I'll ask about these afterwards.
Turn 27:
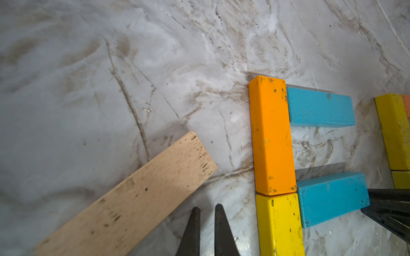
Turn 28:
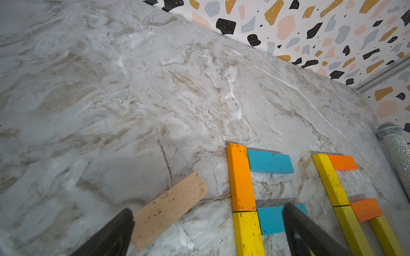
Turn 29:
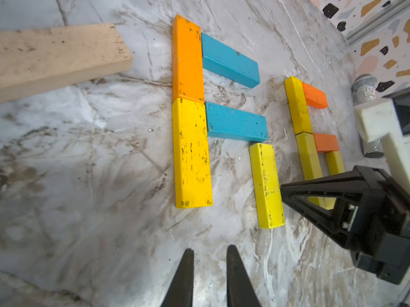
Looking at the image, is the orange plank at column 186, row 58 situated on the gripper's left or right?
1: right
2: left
2
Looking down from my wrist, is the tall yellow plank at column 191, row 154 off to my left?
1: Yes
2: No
1
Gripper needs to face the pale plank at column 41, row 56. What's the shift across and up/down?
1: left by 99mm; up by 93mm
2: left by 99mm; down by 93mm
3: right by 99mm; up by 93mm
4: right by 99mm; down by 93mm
1
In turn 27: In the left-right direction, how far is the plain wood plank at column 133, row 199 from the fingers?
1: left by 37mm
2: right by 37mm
1
